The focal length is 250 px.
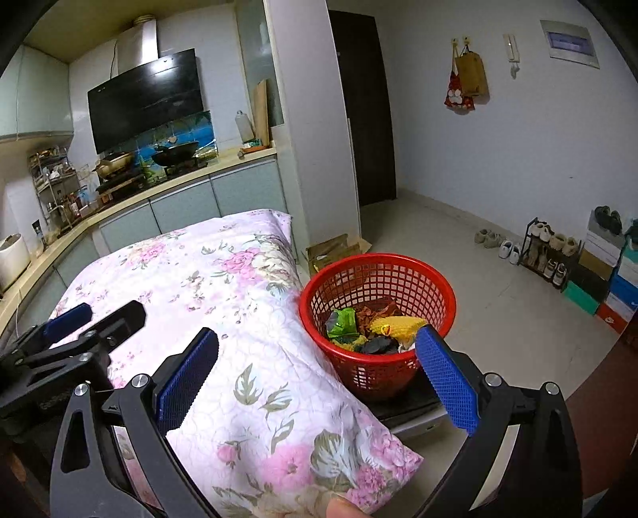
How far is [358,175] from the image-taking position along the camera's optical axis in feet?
7.284

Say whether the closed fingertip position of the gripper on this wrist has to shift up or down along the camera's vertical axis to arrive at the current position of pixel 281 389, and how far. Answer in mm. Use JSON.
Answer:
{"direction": "down", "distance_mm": 79}

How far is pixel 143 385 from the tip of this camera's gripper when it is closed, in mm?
92

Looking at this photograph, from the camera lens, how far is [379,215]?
6.998 feet

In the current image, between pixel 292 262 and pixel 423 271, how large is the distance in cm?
23.4

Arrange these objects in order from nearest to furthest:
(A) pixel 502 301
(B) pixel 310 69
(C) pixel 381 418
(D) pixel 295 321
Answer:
1. (D) pixel 295 321
2. (C) pixel 381 418
3. (B) pixel 310 69
4. (A) pixel 502 301

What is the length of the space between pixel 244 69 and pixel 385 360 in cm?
196.9

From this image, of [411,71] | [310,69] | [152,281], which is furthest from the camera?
[411,71]

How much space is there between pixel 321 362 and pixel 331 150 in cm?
107.8

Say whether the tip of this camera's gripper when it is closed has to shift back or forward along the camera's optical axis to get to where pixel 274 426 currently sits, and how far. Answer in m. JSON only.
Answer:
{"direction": "forward", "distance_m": 0.040}

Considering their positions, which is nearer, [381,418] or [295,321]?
[295,321]

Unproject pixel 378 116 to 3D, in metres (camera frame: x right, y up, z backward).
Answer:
(0.585, 1.392, -2.001)

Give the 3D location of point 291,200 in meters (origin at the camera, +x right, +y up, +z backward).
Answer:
(-0.137, 0.332, -1.303)

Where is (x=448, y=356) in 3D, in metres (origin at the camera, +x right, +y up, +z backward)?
(0.049, -0.035, -0.078)

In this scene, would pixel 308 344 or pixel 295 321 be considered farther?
pixel 295 321

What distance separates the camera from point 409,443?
23.74 inches

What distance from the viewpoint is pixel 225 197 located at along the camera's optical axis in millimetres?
1243

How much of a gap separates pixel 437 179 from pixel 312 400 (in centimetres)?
224.6

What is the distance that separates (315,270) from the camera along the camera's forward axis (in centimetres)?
120.7

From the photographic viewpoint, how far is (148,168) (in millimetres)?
1380

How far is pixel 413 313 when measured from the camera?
15.22 inches

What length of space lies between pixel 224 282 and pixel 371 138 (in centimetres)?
221.4

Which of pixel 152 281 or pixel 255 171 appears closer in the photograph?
pixel 152 281

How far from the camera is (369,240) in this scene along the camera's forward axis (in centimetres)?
178.1

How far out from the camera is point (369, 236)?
183.4 cm

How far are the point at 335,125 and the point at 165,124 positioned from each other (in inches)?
48.46

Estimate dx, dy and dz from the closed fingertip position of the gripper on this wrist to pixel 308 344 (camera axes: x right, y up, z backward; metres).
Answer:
(-0.010, -0.051, -0.119)
